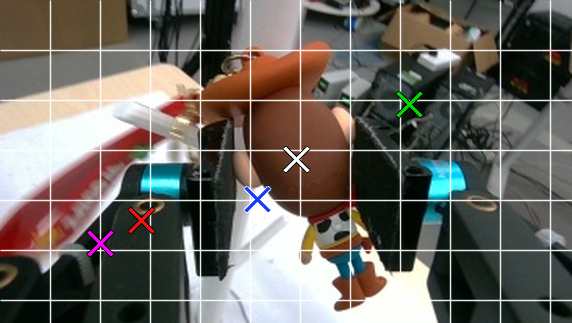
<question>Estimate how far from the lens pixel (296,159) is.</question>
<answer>About 4.2 in</answer>
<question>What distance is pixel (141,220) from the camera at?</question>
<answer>About 2.7 in</answer>
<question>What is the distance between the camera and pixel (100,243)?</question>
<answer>About 2.9 in</answer>
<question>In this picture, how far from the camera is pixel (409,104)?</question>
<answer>About 54.2 in</answer>
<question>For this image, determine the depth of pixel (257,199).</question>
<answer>About 14.7 in</answer>
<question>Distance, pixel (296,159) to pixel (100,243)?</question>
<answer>About 2.2 in</answer>
